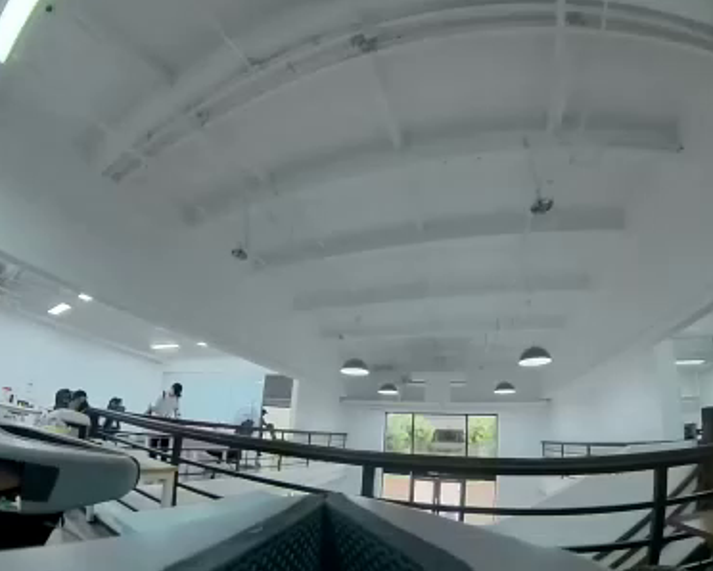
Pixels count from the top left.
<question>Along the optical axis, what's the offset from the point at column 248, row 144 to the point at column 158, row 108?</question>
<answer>Approx. -68 cm.</answer>
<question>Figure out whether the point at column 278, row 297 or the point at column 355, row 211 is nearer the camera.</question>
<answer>The point at column 355, row 211.</answer>
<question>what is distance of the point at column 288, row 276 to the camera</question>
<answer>Approx. 522 cm.</answer>
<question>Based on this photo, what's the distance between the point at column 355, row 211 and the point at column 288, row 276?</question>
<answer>Approx. 198 cm.</answer>
